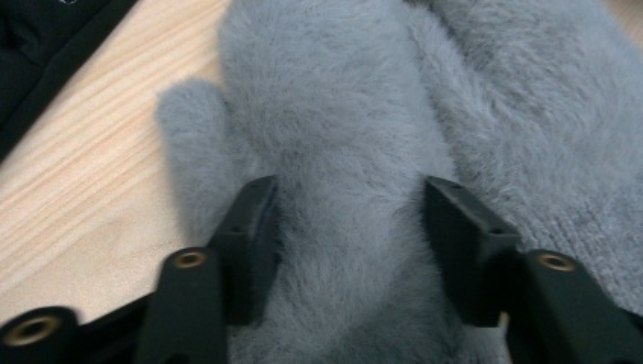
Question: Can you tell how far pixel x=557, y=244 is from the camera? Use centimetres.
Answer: 8.6 centimeters.

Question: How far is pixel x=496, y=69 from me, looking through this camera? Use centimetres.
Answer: 11.0 centimeters.

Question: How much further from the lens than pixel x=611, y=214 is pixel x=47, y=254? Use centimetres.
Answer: 2.5 centimeters.

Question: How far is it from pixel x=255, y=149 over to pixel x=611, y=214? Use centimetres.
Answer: 10.2 centimeters.

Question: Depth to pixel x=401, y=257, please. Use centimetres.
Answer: 8.9 centimeters.

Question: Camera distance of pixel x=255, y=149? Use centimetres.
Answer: 10.6 centimeters.

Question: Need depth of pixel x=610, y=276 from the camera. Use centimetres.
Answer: 8.2 centimeters.

